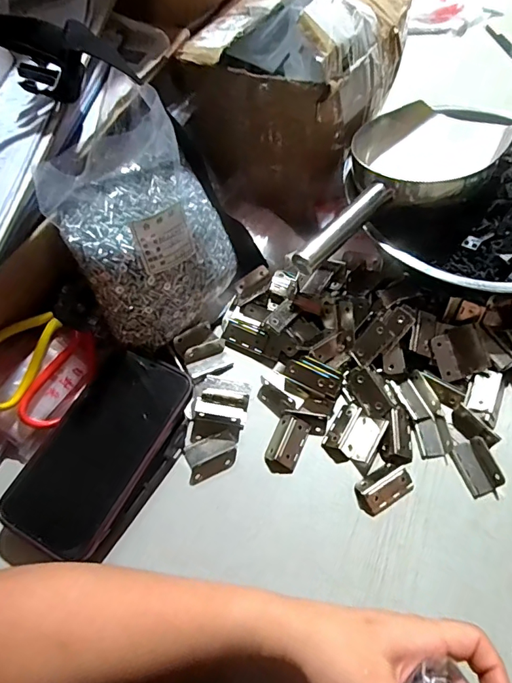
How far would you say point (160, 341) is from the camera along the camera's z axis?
40.5 centimetres

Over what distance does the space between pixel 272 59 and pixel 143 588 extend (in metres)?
0.439

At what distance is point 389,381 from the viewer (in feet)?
1.339

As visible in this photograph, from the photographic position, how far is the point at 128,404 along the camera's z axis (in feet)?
1.442

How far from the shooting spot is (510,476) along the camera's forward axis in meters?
0.368

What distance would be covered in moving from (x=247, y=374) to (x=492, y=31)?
0.666m

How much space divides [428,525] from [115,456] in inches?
11.21

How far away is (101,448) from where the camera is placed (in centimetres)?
42.2

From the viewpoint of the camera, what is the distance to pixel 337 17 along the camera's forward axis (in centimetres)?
37.2

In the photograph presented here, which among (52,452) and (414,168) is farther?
(414,168)

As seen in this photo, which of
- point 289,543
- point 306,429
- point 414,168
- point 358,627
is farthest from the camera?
point 414,168

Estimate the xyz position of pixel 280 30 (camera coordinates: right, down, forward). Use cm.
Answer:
(2.1, -26.8, 39.4)

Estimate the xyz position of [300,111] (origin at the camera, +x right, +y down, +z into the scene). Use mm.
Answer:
(39, -205, 407)

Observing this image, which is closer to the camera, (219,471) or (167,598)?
(167,598)

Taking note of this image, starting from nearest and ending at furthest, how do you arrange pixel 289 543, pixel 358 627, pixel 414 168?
pixel 358 627
pixel 289 543
pixel 414 168

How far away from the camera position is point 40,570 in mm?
288

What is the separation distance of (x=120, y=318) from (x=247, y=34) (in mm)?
267

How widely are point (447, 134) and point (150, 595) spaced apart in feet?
1.558

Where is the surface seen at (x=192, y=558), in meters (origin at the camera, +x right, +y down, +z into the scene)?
(-0.047, 0.160, 0.338)

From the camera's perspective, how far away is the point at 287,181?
463 millimetres

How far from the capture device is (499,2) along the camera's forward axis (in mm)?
721

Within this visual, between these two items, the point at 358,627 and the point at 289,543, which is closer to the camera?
the point at 358,627

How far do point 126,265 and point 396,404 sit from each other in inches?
9.89
